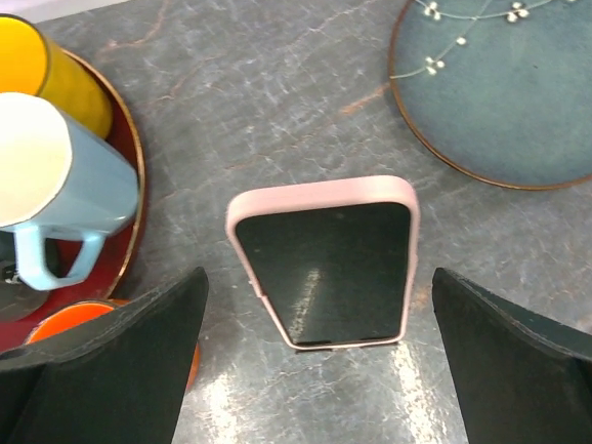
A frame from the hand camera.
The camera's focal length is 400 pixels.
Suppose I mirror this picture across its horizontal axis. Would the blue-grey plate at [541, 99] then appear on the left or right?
right

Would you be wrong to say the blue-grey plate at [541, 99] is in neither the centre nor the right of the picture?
yes

